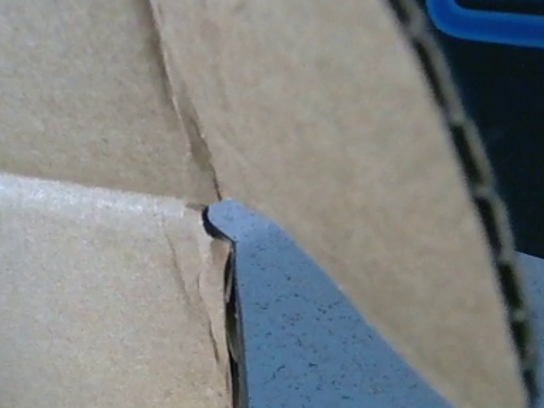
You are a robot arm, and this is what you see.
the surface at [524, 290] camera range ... 37 centimetres.
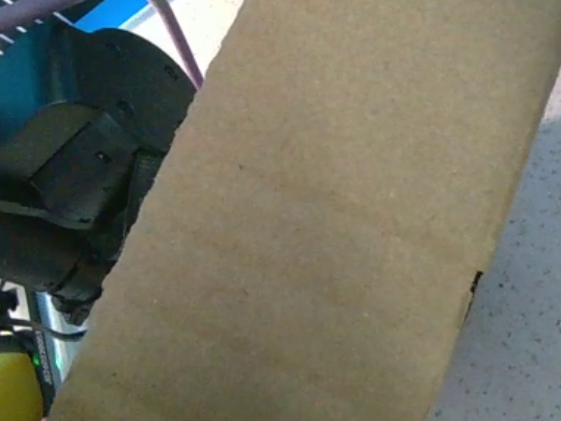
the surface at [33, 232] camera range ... 23 centimetres.
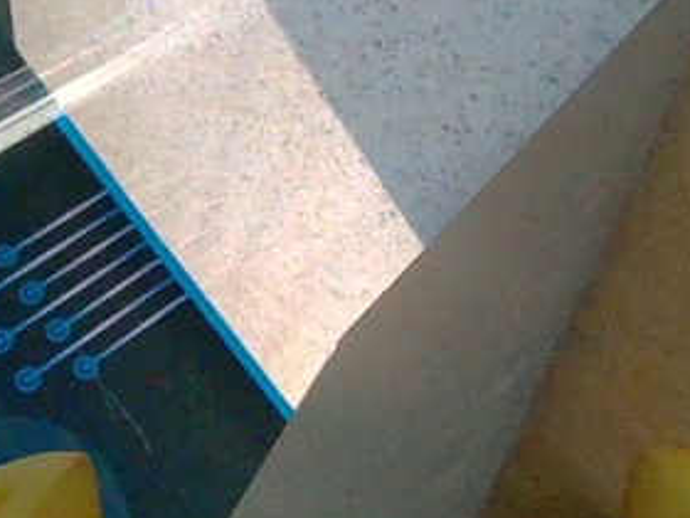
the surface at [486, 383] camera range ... 11 centimetres.
